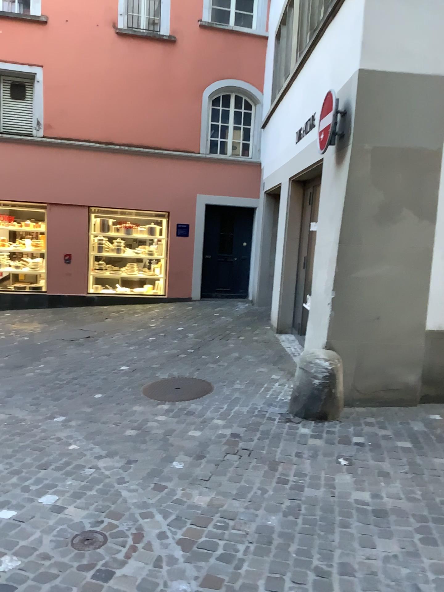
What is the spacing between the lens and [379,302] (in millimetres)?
4352

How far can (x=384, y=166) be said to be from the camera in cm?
426

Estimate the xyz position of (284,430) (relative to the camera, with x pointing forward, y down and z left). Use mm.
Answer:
(3908, 1113, -501)

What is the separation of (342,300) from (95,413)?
2.34m

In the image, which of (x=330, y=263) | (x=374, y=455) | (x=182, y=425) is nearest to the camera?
(x=374, y=455)

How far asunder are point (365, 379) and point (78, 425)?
8.14ft

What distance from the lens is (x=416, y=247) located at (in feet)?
14.1

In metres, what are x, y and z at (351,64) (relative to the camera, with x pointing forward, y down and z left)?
(4.27, -1.94, -1.13)

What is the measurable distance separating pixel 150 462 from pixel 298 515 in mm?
1093

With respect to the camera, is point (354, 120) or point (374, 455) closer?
point (374, 455)

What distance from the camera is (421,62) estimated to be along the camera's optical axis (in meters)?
4.14

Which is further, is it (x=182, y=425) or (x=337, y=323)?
(x=337, y=323)

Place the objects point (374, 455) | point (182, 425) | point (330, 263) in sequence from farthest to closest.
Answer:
point (330, 263) → point (182, 425) → point (374, 455)

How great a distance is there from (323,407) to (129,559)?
89.4 inches

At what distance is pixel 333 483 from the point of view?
306cm

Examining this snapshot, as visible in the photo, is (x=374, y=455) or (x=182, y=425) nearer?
(x=374, y=455)

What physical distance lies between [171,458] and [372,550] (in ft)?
4.84

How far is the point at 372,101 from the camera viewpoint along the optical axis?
4.19 metres

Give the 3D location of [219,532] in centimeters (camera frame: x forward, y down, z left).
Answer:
(253, 124, 1)

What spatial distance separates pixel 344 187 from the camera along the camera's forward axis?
4.28 m

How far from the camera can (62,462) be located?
3.26 metres

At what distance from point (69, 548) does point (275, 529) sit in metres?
1.02

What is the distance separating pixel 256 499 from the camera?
9.37 feet
